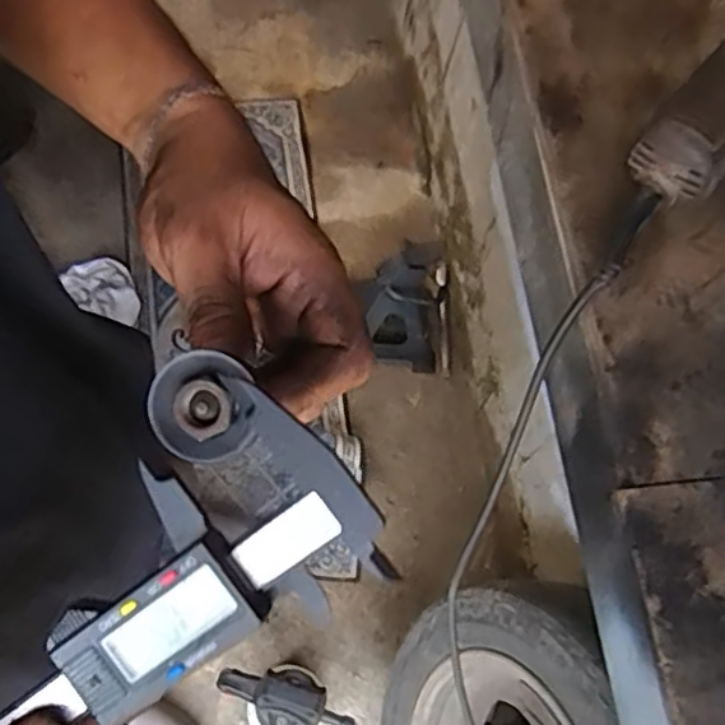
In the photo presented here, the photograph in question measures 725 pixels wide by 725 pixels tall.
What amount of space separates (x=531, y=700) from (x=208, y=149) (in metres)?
1.025

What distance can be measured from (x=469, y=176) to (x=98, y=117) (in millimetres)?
1271

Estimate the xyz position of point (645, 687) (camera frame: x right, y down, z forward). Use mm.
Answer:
(153, 179, 427)

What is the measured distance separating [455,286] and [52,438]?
4.390ft

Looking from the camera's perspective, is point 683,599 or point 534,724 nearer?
point 683,599

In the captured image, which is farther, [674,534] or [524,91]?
[524,91]

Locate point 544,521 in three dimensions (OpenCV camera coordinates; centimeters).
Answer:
(28.3, 25.7, 125.2)

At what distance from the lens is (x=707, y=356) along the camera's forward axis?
47.2cm

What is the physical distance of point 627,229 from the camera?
1.566 feet

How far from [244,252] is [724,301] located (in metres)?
0.321

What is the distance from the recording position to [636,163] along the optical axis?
49.7 cm

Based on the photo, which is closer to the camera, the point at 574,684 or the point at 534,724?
the point at 574,684

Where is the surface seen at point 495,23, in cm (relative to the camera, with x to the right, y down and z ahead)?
(9.1, -23.8, 60.3)

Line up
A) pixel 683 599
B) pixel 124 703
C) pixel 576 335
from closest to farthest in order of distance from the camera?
pixel 124 703 < pixel 683 599 < pixel 576 335

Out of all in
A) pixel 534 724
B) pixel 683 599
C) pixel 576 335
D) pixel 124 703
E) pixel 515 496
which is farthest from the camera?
pixel 515 496

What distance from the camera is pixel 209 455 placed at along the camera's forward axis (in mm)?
230

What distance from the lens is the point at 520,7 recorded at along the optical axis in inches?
22.40

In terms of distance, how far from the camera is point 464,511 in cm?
142.4

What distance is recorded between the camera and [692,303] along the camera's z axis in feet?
1.594

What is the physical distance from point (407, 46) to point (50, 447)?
5.632 ft

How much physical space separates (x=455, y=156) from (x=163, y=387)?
142.3 centimetres

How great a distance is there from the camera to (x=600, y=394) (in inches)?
18.31

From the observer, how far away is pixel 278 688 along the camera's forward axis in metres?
0.864
